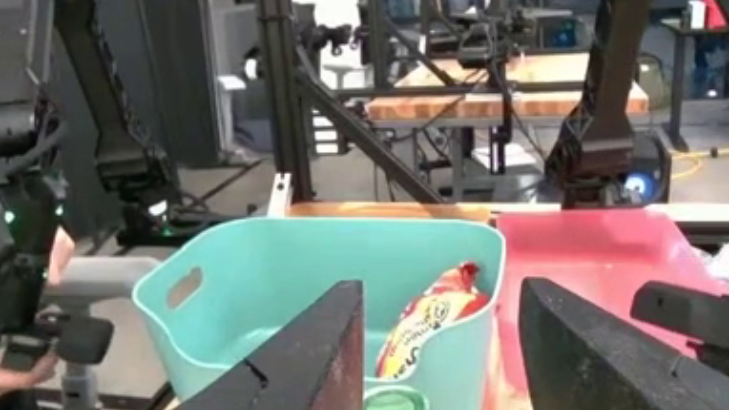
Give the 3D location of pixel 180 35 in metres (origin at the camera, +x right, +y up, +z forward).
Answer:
(-1.024, 0.948, 3.529)

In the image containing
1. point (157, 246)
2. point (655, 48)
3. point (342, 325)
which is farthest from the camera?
point (655, 48)

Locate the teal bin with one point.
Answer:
[283, 317]

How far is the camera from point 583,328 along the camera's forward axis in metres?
0.086

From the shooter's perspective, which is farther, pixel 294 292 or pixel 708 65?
pixel 708 65

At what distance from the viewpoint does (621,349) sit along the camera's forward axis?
0.078 m

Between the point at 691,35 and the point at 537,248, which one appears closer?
the point at 537,248

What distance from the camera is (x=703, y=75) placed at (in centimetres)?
441.5

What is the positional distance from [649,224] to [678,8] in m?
4.053

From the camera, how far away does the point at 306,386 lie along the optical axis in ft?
0.227

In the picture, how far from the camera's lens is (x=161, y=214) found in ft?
2.960

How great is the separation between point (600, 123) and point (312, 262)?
1.121 feet

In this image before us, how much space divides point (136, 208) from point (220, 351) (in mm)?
380

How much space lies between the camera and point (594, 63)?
633mm

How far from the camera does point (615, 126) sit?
0.665 meters

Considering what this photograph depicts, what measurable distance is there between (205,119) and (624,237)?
319.8cm

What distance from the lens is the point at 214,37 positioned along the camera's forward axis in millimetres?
3555

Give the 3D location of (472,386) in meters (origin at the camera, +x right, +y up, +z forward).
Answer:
(0.076, -0.127, 0.431)
